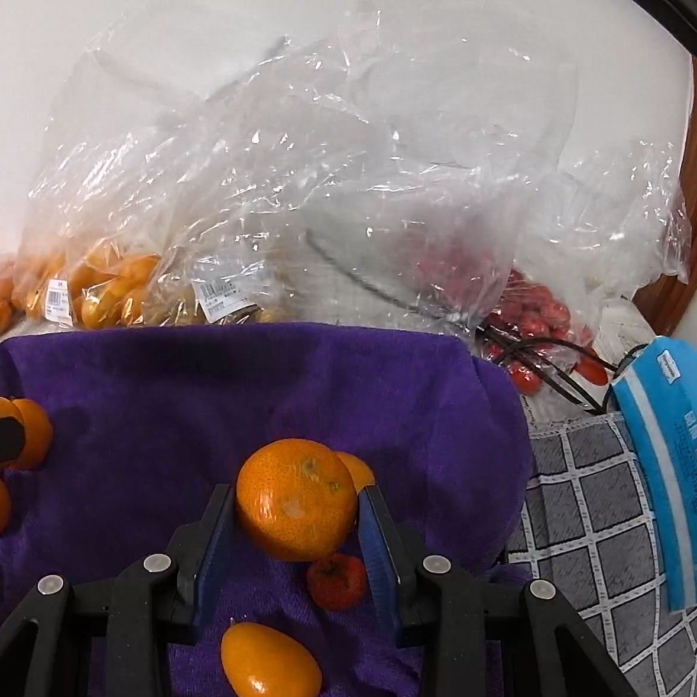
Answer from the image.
For the towel at pixel (230, 402) to reach the kumquat, which depth direction relative to the camera is needed: farther or closer? -> Closer
to bring the towel at pixel (230, 402) to the larger mandarin, closer to camera or farther from camera? -> Closer
Picture the camera frozen in place: which way must the grey checked cloth at pixel (585, 519) move to reach the horizontal centre of the image? -> Left
Which direction, right or left, would a robot push the small red fruit at pixel (336, 581) to get it to the towel at pixel (230, 402)? -> Left
In the picture, would the grey checked cloth at pixel (585, 519) be moved right or left to get to the larger mandarin? -> Left
Toward the grey checked cloth at pixel (585, 519): must the kumquat shift left or right in the frame? -> Right
Is the width of the larger mandarin over 0.083 meters? -> No
Judging by depth from the camera, is the small red fruit at pixel (336, 581) farther or closer than the towel at pixel (230, 402)? -> Closer
